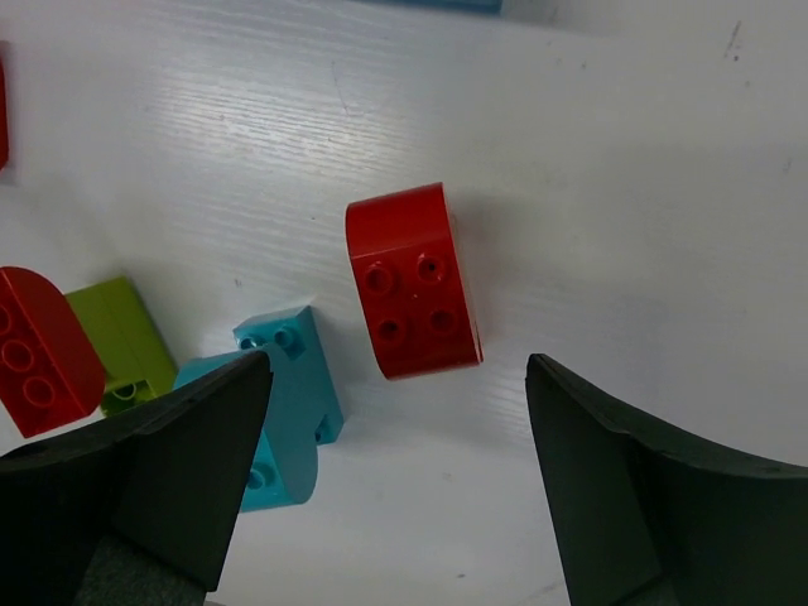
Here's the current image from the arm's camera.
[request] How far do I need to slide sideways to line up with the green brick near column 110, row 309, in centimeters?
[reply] 13.2 centimeters left
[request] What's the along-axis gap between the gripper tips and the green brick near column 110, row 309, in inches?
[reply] 2.2 inches
